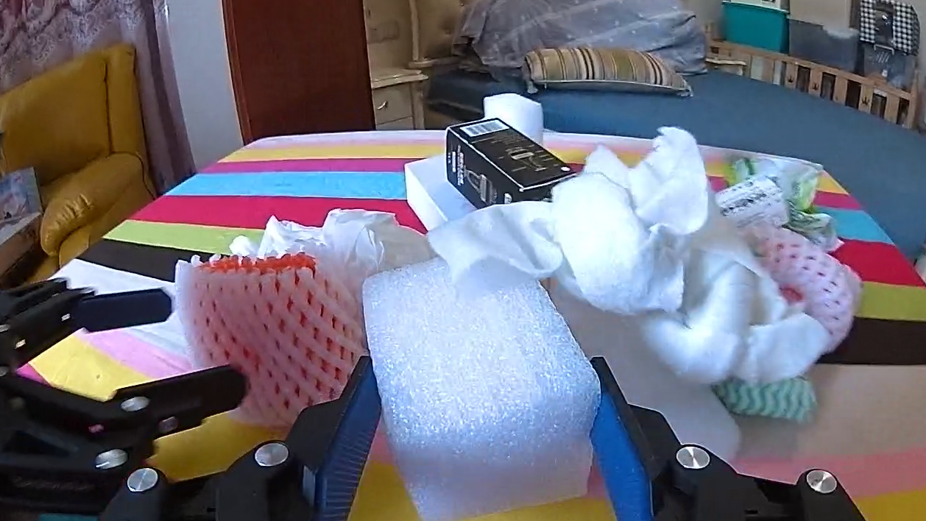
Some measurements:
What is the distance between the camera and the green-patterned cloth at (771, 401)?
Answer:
Around 15.2 centimeters.
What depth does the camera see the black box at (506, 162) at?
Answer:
Around 24.8 centimeters.
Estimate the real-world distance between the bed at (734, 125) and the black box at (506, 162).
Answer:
Around 111.3 centimeters.
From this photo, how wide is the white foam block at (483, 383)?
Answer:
Around 5.1 centimeters.
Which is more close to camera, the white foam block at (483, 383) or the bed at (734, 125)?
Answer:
The white foam block.
